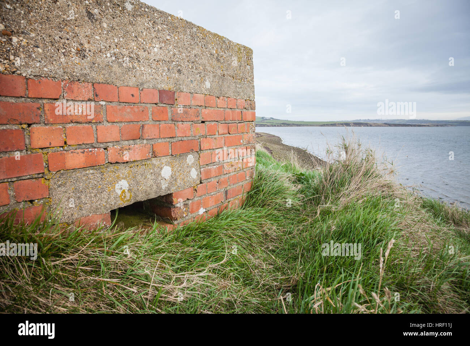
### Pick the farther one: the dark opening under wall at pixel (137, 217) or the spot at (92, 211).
the dark opening under wall at pixel (137, 217)

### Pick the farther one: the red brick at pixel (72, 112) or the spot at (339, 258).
the spot at (339, 258)

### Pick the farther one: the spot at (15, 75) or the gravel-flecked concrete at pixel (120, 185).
the gravel-flecked concrete at pixel (120, 185)

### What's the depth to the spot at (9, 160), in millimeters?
916 mm

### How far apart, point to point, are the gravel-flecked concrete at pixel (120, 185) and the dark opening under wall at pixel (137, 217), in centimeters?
32.2 cm

